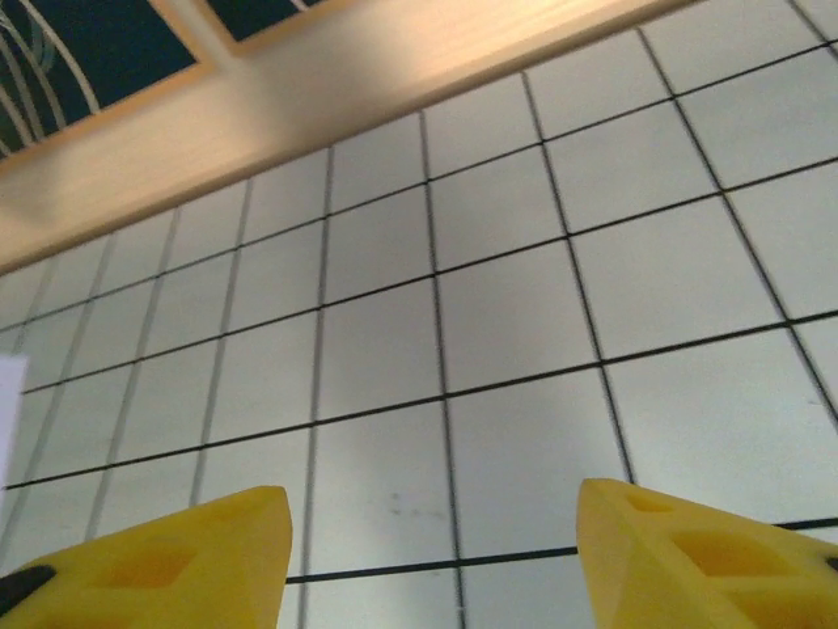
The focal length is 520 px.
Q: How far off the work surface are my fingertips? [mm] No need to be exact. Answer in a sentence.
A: The tips are 208 millimeters up.
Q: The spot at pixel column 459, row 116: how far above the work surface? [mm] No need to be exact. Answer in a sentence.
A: It's 0 millimeters up.
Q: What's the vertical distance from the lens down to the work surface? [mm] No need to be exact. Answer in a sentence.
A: It's 299 millimeters up.
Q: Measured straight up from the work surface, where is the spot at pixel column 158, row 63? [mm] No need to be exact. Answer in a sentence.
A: Its height is 126 millimeters.
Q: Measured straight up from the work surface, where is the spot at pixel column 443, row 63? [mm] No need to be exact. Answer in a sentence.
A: It's 19 millimeters up.
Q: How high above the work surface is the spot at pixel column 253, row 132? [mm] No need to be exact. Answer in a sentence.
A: Its height is 30 millimeters.
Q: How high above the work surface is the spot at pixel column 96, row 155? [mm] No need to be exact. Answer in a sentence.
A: It's 75 millimeters up.
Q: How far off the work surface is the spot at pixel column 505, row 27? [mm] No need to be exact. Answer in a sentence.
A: Its height is 27 millimeters.
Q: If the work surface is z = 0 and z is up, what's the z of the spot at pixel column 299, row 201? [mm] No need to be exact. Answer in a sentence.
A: Its height is 0 millimeters.
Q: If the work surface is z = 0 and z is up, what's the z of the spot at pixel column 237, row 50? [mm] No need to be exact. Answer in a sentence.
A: Its height is 106 millimeters.
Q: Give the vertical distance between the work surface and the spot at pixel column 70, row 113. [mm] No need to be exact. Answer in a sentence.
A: It's 122 millimeters up.
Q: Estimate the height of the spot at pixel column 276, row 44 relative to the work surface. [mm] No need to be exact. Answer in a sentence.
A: It's 97 millimeters up.
